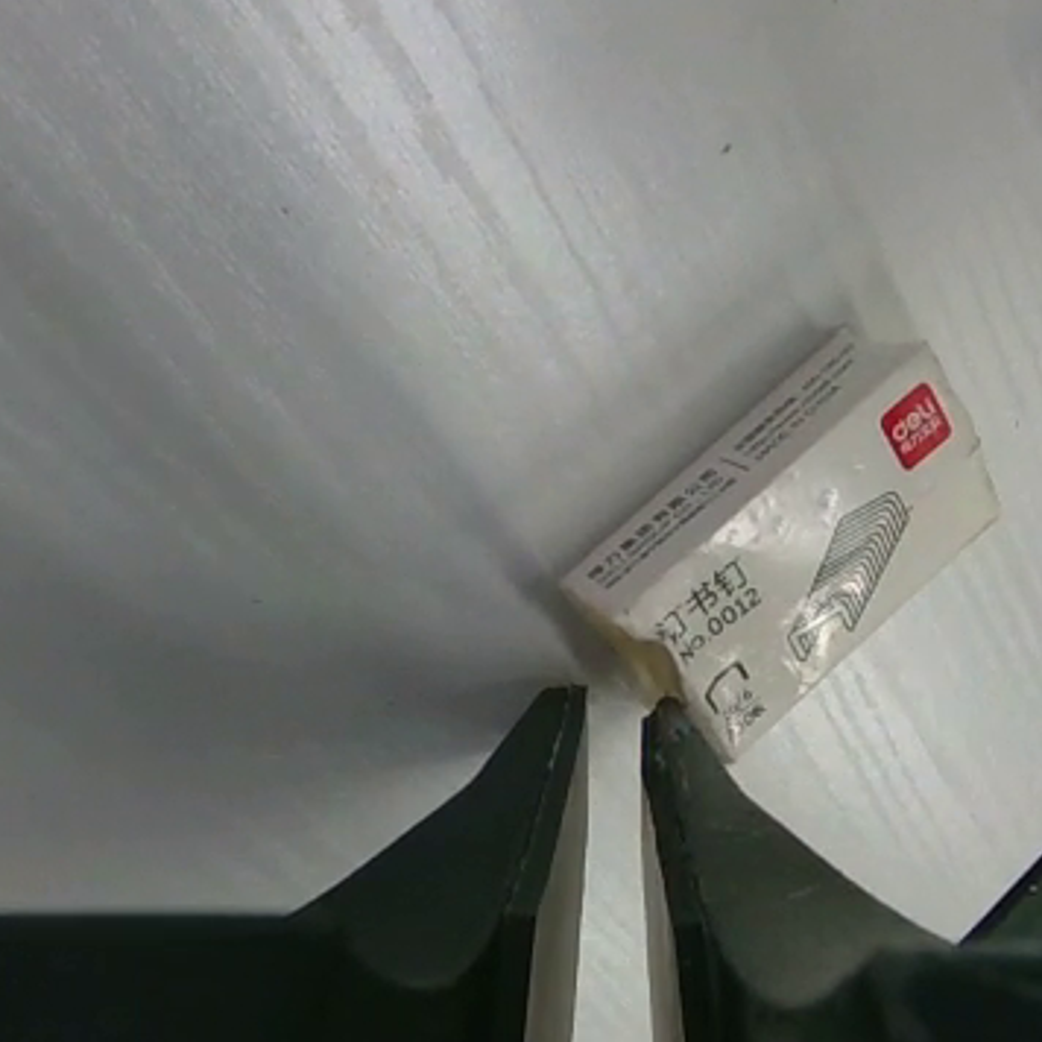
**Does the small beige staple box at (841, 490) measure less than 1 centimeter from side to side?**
No

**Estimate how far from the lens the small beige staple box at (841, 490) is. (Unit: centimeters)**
13.8

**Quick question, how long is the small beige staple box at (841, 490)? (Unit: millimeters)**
52

